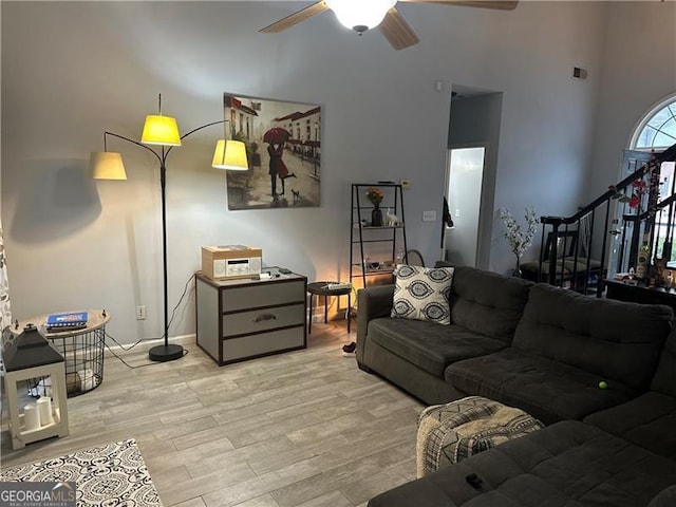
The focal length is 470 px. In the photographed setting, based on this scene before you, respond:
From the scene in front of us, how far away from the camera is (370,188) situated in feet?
16.3

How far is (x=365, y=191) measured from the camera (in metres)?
4.99

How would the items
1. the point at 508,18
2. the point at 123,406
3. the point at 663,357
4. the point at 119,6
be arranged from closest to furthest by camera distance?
1. the point at 663,357
2. the point at 123,406
3. the point at 119,6
4. the point at 508,18

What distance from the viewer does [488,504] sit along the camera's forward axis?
149 centimetres

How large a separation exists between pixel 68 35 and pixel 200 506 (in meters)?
3.31

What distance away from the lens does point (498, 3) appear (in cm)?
230

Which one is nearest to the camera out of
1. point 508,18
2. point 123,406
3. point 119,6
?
point 123,406

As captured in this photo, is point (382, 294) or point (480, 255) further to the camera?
point (480, 255)

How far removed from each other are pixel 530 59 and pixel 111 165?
5237 mm

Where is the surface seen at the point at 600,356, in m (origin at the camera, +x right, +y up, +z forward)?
(1.43, -0.56, 2.55)

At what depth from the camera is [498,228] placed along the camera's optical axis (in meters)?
6.27

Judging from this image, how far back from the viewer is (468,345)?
3014mm

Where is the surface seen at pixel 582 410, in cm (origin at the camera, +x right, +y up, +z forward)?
(114, -73, 218)

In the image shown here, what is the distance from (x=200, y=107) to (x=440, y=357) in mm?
2820

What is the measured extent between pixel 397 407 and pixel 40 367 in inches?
83.0

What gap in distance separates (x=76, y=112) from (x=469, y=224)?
16.0 ft

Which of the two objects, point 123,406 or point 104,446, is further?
point 123,406

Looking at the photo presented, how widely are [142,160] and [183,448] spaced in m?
2.32

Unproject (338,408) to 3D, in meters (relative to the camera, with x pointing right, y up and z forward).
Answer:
(0.00, -1.00, 3.04)

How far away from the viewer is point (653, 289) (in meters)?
3.31

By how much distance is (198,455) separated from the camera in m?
2.49

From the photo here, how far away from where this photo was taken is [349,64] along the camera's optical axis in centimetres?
469

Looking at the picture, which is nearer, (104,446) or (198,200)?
(104,446)
